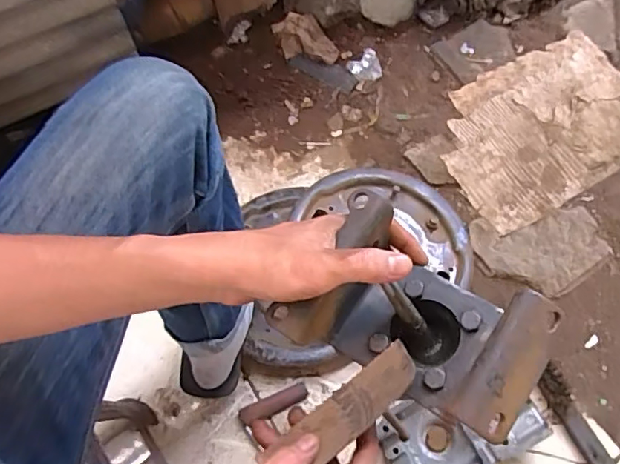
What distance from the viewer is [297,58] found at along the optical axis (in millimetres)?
1063

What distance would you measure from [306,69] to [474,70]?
33.0cm

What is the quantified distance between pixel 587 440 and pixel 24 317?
73.0 cm

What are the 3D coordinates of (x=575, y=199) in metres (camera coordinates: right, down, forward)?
(0.469, -0.058, 0.916)

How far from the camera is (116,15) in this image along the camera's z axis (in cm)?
85.8

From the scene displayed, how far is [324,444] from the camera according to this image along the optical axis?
347 mm

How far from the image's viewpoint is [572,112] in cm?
98.0

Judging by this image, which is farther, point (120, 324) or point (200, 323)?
point (200, 323)

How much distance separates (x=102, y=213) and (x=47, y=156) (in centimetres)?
5.5

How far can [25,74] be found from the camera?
34.71 inches

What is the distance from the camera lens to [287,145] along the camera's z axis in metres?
1.023

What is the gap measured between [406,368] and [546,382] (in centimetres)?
53.0

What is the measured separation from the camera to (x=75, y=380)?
0.437m

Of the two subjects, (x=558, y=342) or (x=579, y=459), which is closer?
(x=579, y=459)

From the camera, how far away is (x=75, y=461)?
0.443 meters

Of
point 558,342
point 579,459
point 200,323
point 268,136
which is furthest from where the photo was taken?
point 268,136

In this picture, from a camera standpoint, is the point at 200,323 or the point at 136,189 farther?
the point at 200,323

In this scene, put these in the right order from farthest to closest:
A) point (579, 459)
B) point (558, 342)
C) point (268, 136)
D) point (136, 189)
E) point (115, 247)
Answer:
point (268, 136), point (558, 342), point (579, 459), point (136, 189), point (115, 247)

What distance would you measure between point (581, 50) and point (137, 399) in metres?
1.032

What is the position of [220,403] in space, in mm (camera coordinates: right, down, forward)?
(-130, 255, 813)

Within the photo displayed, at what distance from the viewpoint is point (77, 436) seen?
17.55 inches

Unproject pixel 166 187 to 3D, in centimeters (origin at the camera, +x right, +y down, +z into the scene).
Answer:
(-11.5, -3.6, 45.0)

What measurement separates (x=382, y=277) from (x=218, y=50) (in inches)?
35.15
